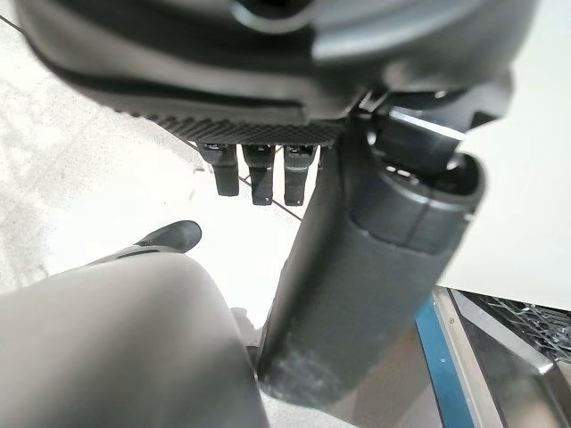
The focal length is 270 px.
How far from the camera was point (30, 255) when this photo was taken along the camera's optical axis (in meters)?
0.572

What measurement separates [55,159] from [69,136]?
53 millimetres

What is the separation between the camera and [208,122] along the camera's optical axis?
7.2 centimetres

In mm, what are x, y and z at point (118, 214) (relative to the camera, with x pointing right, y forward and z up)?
(-389, 589, 24)

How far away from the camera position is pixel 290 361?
2.99 inches

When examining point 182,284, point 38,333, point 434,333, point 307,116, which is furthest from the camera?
point 434,333

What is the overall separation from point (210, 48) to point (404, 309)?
6.3cm

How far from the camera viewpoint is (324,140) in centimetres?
7.9

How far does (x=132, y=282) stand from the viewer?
13.8 centimetres

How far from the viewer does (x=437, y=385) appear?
1.532 ft

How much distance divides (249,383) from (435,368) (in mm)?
505

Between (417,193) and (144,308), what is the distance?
128mm

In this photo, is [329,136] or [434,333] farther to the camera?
[434,333]

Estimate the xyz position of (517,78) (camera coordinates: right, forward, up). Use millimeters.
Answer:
(108, 132, 72)

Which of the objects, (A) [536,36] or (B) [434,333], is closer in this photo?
(A) [536,36]

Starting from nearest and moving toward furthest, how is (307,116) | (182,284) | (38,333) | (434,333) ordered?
(307,116)
(38,333)
(182,284)
(434,333)

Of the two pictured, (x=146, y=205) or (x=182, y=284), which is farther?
(x=146, y=205)

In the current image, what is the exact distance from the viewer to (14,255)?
0.567 m

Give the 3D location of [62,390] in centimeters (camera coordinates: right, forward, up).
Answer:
(-7.5, 8.6, -5.3)

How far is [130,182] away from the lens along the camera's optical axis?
0.585 meters

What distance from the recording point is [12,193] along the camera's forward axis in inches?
21.43

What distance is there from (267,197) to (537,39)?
148 millimetres

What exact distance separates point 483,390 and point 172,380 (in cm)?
52.2
